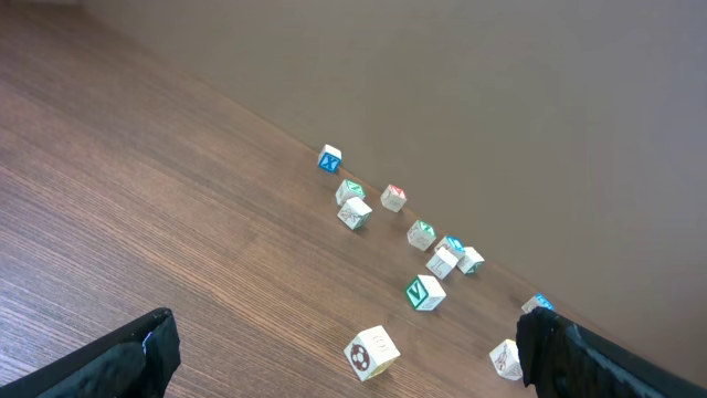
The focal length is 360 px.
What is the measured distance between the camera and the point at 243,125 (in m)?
0.552

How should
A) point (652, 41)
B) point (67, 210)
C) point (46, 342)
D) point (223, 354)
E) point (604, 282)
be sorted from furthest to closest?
1. point (604, 282)
2. point (652, 41)
3. point (67, 210)
4. point (223, 354)
5. point (46, 342)

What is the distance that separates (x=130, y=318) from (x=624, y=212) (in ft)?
2.261

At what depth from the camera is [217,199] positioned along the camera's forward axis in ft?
1.255

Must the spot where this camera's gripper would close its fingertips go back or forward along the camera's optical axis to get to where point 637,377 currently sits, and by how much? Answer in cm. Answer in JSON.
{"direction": "back", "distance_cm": 3.5}

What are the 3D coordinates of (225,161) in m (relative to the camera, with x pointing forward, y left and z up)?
(0.448, 0.161, 0.047)

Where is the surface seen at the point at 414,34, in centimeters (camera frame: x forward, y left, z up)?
(52.3, -8.7, 24.1)

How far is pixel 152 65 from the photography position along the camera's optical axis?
54.6 cm

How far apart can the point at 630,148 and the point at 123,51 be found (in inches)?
30.79

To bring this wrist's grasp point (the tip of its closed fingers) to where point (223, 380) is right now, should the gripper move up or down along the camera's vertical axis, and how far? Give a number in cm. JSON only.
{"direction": "down", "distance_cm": 8.8}

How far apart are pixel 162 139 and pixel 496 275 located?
0.549m

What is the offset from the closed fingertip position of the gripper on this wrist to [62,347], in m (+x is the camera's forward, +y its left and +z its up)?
(0.110, 0.168, -0.052)

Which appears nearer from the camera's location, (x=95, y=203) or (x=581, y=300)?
(x=95, y=203)

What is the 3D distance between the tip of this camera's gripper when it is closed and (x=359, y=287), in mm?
306

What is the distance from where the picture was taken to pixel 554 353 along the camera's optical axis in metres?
0.083

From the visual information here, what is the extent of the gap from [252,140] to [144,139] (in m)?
0.158

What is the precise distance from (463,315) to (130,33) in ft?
2.203

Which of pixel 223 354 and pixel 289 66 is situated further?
pixel 289 66

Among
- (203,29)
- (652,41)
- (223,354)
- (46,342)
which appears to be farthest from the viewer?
(203,29)

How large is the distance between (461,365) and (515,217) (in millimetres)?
319

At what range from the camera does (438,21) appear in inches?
20.10

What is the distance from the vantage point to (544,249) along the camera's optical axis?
2.073 ft

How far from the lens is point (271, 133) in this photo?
585 millimetres

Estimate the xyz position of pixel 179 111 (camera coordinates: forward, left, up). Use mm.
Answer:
(485, 238, 121)

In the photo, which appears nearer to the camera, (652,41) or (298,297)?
(298,297)

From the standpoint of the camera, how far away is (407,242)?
0.538m

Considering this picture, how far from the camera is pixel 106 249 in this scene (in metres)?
0.268
